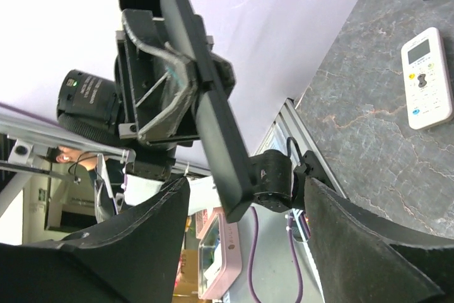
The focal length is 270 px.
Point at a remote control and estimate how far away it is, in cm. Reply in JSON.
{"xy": [425, 74], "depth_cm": 33.5}
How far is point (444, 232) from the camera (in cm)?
29.0
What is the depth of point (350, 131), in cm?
46.5
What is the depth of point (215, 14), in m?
0.570
